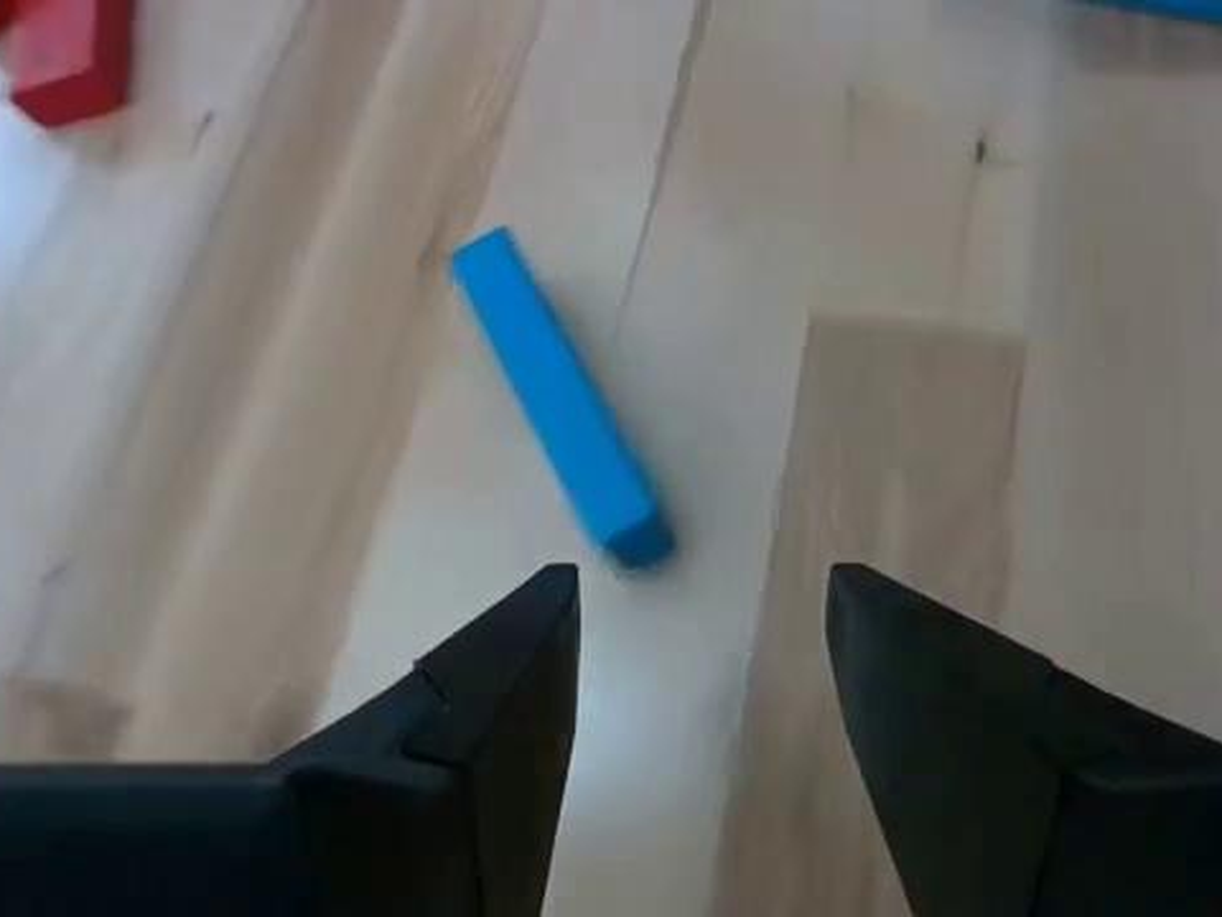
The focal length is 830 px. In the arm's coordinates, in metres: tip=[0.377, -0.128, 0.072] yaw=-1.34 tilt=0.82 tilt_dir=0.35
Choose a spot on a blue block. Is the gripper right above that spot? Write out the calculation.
Blue block: pixel (602, 480)
Going straight down, the gripper lands at: (714, 699)
Gap right in the image ≈ -0.019 m
Gap up in the image ≈ 0.036 m
Image right, in the arm's axes = (cos(yaw), sin(yaw)) = (cos(-1.34), sin(-1.34)) = (0.229, -0.973)
Image up, in the arm's axes = (-sin(yaw), cos(yaw)) = (0.973, 0.229)
Move = gap right × image right + gap up × image up = -0.019 × (0.229, -0.973) + 0.036 × (0.973, 0.229) = (0.031, 0.027) m
Target = tip + move = (0.377, -0.128) + (0.031, 0.027) = (0.408, -0.101) m
Length of the move = √(0.031² + 0.027²) = 0.041 m
Lined up (within 0.02 m)? 0.041 ≥ 0.02, so no
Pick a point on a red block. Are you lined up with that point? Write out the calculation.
Red block: pixel (64, 54)
Going straight down, the gripper lands at: (714, 699)
Gap right in the image ≈ -0.182 m
Gap up in the image ≈ 0.184 m
Image right, in the arm's axes = (cos(yaw), sin(yaw)) = (cos(-1.34), sin(-1.34)) = (0.229, -0.973)
Image up, in the arm's axes = (-sin(yaw), cos(yaw)) = (0.973, 0.229)
Move = gap right × image right + gap up × image up = -0.182 × (0.229, -0.973) + 0.184 × (0.973, 0.229) = (0.137, 0.219) m
Target = tip + move = (0.377, -0.128) + (0.137, 0.219) = (0.514, 0.091) m
Length of the move = √(0.137² + 0.219²) = 0.258 m
Lined up (within 0.02 m)? 0.258 ≥ 0.02, so no
